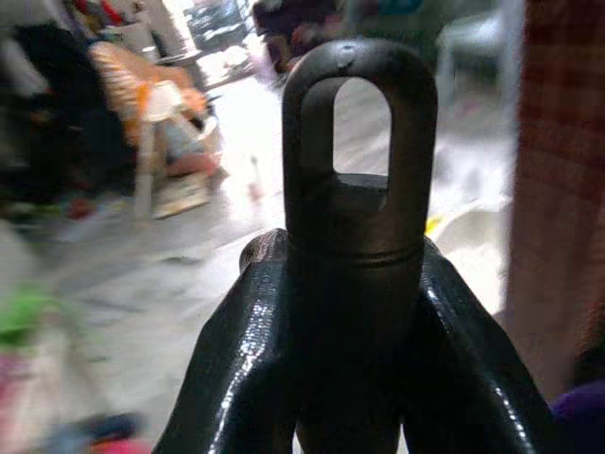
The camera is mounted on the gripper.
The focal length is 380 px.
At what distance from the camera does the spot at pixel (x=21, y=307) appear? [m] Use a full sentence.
From the viewpoint of this photo, the spot at pixel (x=21, y=307) is 0.834 m away.

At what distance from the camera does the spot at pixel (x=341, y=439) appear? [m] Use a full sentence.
From the viewpoint of this photo, the spot at pixel (x=341, y=439) is 0.072 m away.

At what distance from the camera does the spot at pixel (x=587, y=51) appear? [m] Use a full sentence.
From the viewpoint of this photo, the spot at pixel (x=587, y=51) is 0.438 m away.

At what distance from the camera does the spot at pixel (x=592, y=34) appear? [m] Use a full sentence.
From the viewpoint of this photo, the spot at pixel (x=592, y=34) is 0.427 m away.

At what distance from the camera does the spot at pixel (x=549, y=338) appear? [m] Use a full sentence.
From the viewpoint of this photo, the spot at pixel (x=549, y=338) is 0.684 m away.

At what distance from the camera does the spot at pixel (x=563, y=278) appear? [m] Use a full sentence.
From the viewpoint of this photo, the spot at pixel (x=563, y=278) is 0.601 m away.

